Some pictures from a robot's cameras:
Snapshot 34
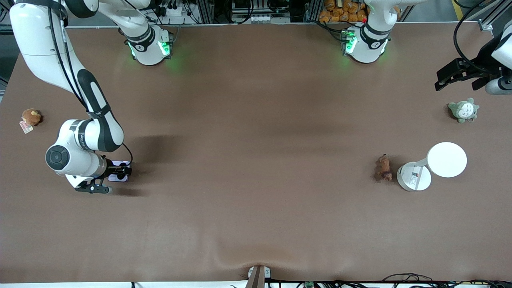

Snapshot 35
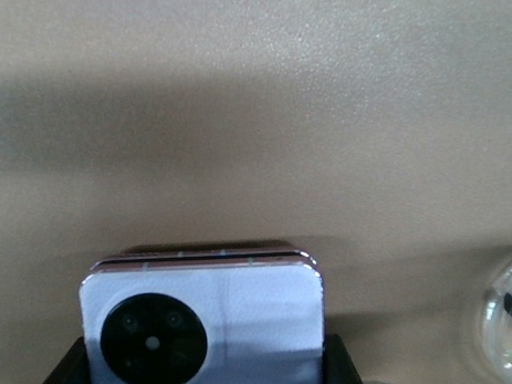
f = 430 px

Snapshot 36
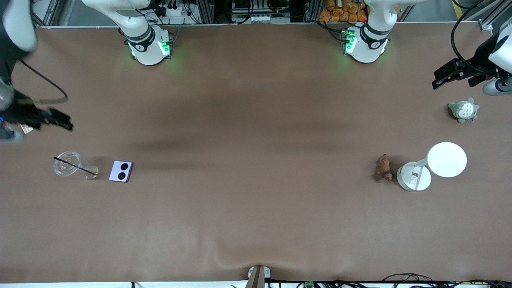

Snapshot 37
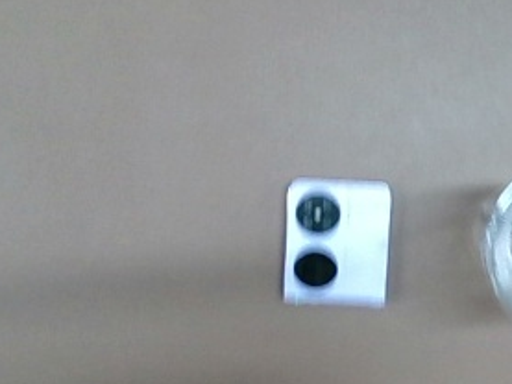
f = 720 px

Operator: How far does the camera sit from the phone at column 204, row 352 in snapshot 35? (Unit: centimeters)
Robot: 12.8
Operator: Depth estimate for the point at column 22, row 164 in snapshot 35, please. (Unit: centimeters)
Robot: 13.5
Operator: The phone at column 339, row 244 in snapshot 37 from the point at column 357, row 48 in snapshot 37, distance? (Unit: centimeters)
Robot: 13.9
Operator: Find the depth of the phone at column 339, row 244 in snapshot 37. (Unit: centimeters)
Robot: 51.9
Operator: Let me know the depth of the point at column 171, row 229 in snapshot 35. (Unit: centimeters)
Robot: 14.4
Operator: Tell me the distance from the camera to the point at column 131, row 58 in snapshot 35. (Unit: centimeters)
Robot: 13.0
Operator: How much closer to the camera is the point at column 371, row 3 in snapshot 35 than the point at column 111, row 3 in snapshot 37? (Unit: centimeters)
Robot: 40.7
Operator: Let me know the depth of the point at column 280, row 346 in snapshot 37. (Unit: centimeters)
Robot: 52.8
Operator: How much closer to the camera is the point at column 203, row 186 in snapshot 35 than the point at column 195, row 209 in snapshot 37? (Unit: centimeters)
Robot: 39.3
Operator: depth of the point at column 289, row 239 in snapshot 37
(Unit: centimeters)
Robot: 52.3
